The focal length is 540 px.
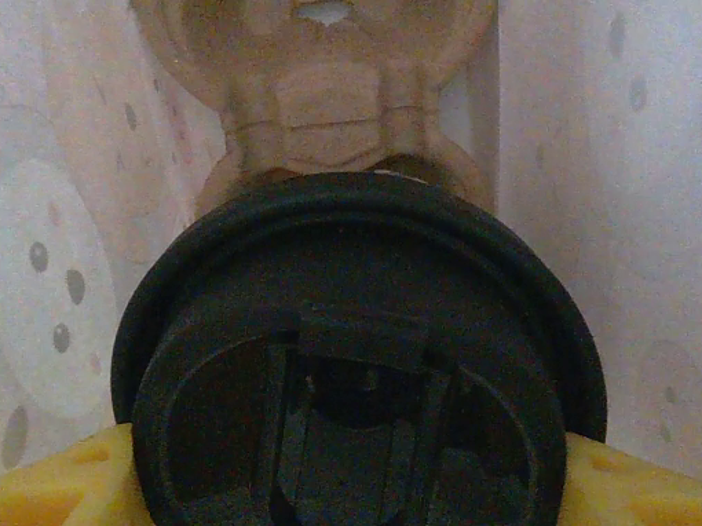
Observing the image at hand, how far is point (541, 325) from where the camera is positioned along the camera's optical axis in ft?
0.294

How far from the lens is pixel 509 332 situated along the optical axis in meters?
0.079

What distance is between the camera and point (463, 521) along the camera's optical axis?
0.084 meters

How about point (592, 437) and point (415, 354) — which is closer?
point (415, 354)

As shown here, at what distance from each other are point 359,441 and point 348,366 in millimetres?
12

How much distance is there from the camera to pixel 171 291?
0.092 metres

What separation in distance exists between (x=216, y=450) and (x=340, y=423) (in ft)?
0.065

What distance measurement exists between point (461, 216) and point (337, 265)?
0.021 m

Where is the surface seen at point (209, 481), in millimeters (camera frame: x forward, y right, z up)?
(83, -22, -34)

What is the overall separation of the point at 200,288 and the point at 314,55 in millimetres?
117

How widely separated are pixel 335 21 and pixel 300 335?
0.466 ft

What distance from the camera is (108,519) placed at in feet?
0.236

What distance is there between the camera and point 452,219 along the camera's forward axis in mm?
85

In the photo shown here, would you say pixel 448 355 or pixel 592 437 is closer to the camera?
pixel 448 355

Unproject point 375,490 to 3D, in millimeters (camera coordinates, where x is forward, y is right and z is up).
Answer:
(84, 4, -36)

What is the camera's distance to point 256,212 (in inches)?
3.42

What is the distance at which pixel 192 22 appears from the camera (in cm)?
16.6

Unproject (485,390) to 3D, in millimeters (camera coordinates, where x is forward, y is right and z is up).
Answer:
(76, 19, -18)

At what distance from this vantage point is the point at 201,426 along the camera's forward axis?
0.081m
